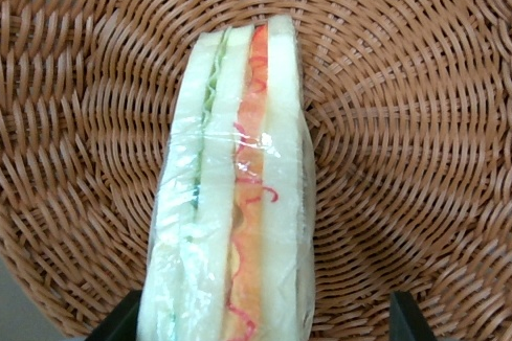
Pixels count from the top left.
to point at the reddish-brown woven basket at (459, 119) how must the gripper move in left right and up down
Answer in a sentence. In the plane perpendicular to the gripper's axis, the tool must move to align with the reddish-brown woven basket at (459, 119) by 8.9 centimetres right and 6.9 centimetres up.
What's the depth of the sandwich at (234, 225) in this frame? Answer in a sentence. From where the picture was taken, the sandwich at (234, 225) is about 13.1 centimetres away.
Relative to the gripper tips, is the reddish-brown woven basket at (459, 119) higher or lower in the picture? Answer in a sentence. The reddish-brown woven basket at (459, 119) is higher in the picture.
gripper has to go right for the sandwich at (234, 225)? No
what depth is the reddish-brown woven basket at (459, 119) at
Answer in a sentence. Relative to the camera, the reddish-brown woven basket at (459, 119) sits at a depth of 20.0 centimetres.
